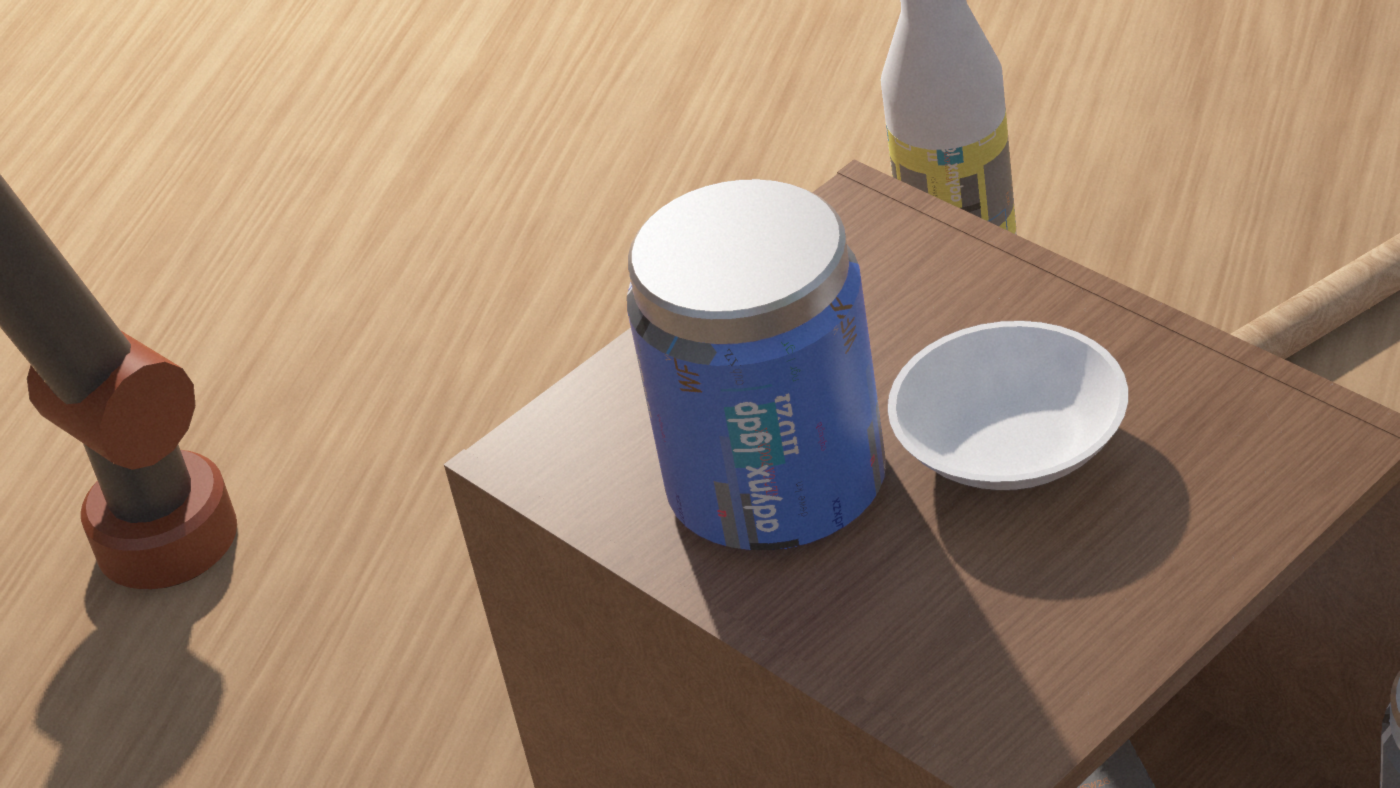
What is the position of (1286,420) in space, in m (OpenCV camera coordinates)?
(0.216, 0.010, 1.016)

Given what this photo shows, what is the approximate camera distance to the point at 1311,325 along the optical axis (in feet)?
4.458

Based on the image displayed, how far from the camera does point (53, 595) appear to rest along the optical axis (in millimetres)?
1372

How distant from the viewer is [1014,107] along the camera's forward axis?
1562 millimetres

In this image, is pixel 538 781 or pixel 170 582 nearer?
pixel 538 781

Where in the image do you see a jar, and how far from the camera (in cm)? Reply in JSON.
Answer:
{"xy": [756, 364], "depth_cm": 93.7}

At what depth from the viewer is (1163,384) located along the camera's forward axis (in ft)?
3.412

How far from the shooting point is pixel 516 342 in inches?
57.82

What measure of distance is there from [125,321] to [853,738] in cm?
71.7

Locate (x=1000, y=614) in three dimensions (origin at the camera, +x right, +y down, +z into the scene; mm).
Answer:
(105, 77, 963)

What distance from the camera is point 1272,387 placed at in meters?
1.030

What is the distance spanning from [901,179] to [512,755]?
13.94 inches

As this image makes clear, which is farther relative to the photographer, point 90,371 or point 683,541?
point 90,371

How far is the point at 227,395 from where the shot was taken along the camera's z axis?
1471 mm

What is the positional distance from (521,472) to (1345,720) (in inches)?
13.94

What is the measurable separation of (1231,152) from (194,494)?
58.7 cm

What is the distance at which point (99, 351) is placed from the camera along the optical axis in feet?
4.198

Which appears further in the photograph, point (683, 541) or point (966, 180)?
point (966, 180)
